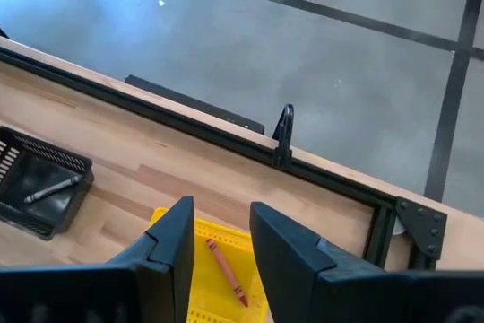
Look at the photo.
Which way should the gripper drift, right or left, to bump into the grey crayon at (48, 191)?
Answer:
Left
Which is horizontally closer to the left edge of the image, the red crayon at (211, 245) or the grey crayon at (48, 191)?
Answer:
The grey crayon
